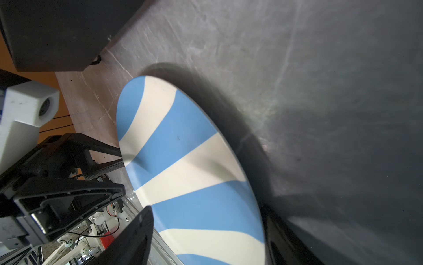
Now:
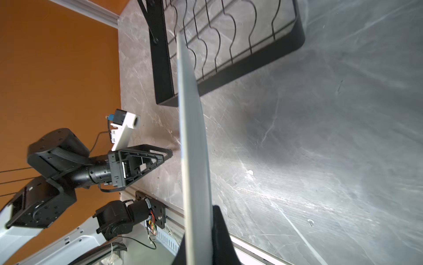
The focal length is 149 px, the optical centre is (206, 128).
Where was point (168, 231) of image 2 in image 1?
[127, 213]
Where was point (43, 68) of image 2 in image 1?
out of view
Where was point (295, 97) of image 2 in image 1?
[372, 26]
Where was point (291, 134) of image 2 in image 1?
[313, 162]
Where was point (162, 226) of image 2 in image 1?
[121, 211]
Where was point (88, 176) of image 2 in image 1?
moved
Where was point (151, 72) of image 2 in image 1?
out of view
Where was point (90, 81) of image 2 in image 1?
out of view
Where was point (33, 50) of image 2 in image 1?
out of view
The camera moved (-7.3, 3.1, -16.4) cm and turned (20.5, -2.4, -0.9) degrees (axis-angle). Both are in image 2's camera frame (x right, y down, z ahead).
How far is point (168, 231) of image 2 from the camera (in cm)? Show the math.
Match in image 1: (127, 213)
Lens distortion: small, but non-square pixels can throw off triangulation
Depth ~ 44.7 cm
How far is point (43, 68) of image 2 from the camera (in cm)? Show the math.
Match in image 1: out of view, so can't triangulate
Depth ~ 55.8 cm
